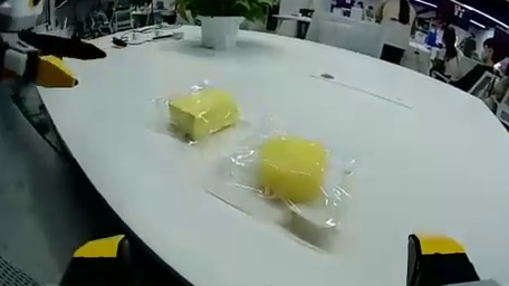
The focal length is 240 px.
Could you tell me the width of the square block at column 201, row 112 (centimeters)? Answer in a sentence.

I'd put it at 10.0 cm.

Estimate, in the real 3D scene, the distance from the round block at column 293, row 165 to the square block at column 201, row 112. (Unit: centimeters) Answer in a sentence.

That's roughly 15.2 cm.

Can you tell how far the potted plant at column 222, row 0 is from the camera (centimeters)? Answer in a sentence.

The potted plant at column 222, row 0 sits about 70.0 cm away.

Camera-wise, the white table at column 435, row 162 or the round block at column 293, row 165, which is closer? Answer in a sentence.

The round block is the nearer one.

